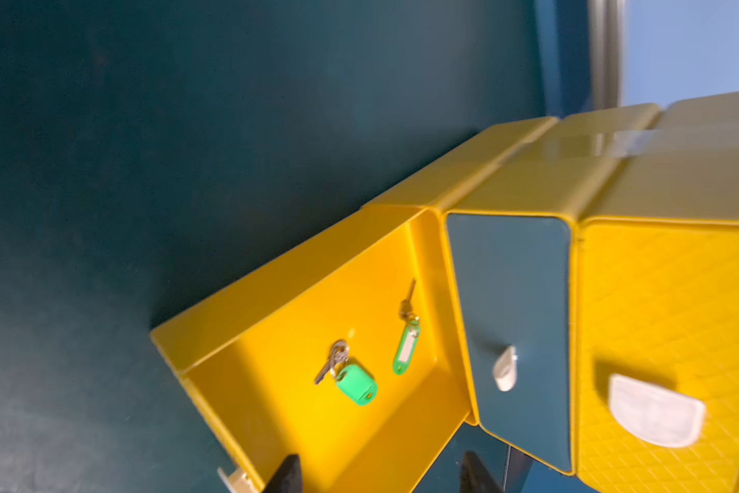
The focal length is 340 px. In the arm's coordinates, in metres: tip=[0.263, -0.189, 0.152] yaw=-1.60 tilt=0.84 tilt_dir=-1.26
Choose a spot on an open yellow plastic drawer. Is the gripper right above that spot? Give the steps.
Open yellow plastic drawer: at (280, 301)
Spot straight below the gripper: (199, 312)
Gap right in the image ≈ 0.016 m
Gap up in the image ≈ 0.015 m
Image right, in the arm's axes = (cos(yaw), sin(yaw)) = (cos(-1.60), sin(-1.60)) = (-0.029, -1.000)
Image up, in the arm's axes = (-sin(yaw), cos(yaw)) = (1.000, -0.029)
Move = gap right × image right + gap up × image up = 0.016 × (-0.029, -1.000) + 0.015 × (1.000, -0.029) = (0.015, -0.016) m
Target = tip + move = (0.263, -0.189) + (0.015, -0.016) = (0.278, -0.205) m
Length of the move = √(0.015² + (-0.016)²) = 0.022 m
Lined up (within 0.02 m)? 0.022 ≥ 0.02, so no
